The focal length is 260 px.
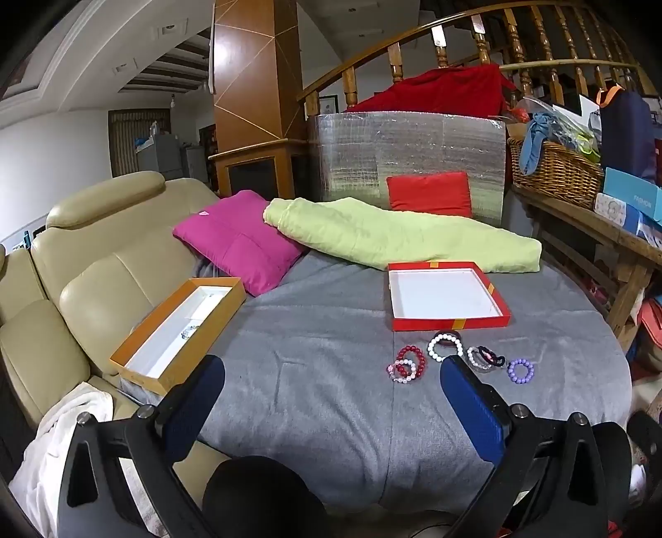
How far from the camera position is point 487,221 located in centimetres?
112.1

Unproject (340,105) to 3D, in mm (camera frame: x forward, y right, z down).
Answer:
(3392, 158, -2906)

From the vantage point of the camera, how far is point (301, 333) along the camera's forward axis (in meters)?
0.52

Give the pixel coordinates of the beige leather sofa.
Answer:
[83,269]

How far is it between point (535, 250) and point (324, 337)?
0.71 meters

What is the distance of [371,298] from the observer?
2.024 feet

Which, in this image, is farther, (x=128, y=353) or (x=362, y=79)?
(x=362, y=79)

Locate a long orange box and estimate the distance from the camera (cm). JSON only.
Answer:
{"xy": [141, 366], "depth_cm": 43.1}

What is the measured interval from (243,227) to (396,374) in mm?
610

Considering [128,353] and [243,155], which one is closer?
[128,353]

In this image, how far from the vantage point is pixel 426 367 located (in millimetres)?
403

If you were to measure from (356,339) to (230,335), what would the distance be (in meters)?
0.28

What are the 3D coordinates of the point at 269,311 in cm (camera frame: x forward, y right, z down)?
(60.3, -14.8, 6.8)

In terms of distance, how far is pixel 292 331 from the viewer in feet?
1.74

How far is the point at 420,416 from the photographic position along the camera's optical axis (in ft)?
1.08

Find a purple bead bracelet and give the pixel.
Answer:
[520,369]

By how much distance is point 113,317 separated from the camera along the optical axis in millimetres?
467

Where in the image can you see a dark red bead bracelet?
[412, 359]

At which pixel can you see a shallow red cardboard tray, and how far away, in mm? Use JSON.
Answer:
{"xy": [449, 322], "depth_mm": 466}

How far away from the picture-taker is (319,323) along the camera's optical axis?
0.55 m

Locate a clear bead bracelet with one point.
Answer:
(476, 358)

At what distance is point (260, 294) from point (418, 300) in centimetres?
41.3

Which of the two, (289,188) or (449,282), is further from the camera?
(289,188)
